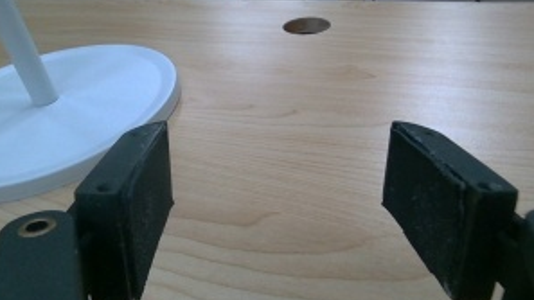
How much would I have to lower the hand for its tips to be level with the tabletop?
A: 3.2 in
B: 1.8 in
A
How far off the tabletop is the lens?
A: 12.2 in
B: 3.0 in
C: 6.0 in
C
